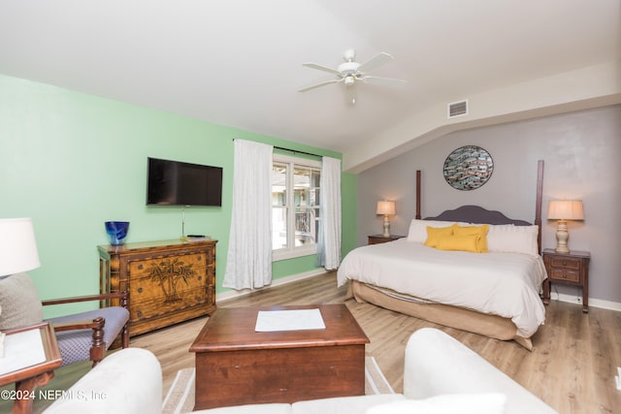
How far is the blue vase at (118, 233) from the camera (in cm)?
270.9
